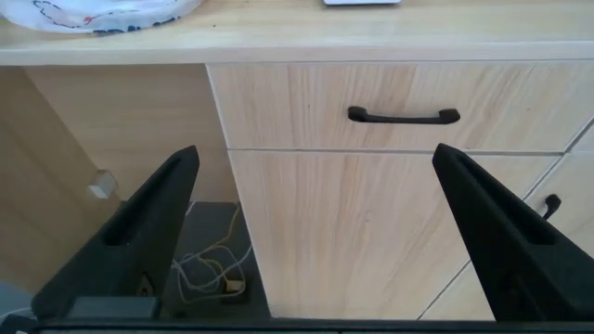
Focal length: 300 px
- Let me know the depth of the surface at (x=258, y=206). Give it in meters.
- Looks like 0.518 meters.
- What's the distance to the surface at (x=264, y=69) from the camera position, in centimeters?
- About 32.9 centimeters.
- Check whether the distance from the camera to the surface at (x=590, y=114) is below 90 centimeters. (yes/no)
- Yes
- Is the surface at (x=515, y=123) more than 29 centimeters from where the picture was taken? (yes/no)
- Yes
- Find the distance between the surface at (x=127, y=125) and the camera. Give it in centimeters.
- Approximately 102.0 centimeters.
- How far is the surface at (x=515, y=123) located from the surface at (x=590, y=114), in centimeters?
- It comes to 8.6 centimeters.
